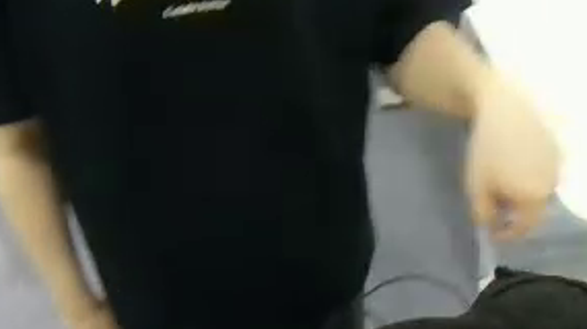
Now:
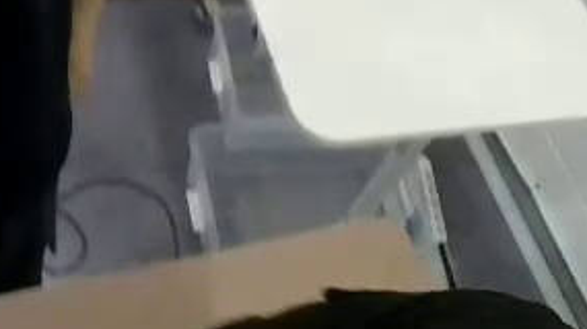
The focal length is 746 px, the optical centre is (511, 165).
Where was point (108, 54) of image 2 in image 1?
[391, 162]
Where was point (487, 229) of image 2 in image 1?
out of view
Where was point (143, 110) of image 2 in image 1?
[430, 209]
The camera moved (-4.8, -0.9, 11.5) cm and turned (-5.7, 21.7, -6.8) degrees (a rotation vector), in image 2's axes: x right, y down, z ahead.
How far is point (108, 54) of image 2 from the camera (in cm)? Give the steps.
In image 1: (391, 162)
Lens distortion: too large to triangulate
Estimated depth ~ 168.0 cm
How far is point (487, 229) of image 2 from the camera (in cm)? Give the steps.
In image 1: out of view, so can't triangulate
Estimated depth ~ 204.5 cm
